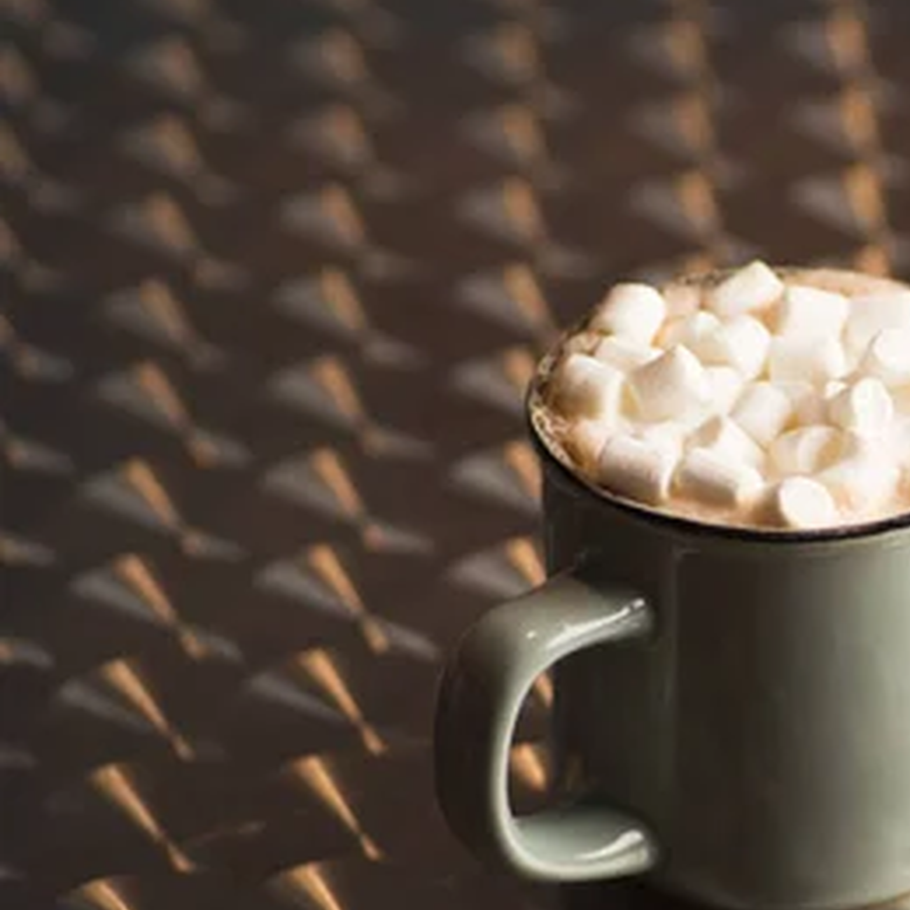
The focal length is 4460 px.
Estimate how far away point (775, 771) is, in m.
0.73
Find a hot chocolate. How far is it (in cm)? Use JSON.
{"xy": [782, 397], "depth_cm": 72.3}
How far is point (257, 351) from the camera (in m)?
0.90
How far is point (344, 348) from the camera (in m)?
0.90
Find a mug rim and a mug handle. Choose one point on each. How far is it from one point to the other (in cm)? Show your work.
Mug rim: at (855, 526), depth ≈ 70.3 cm
Mug handle: at (495, 726), depth ≈ 70.6 cm
Difference across the image ≈ 6.5 cm
Depth difference = 70.6 - 70.3 = 0.3 cm
Straight-line distance = √(difference across the image² + depth difference²) = √(6.5² + 0.3²) = 6.5 cm
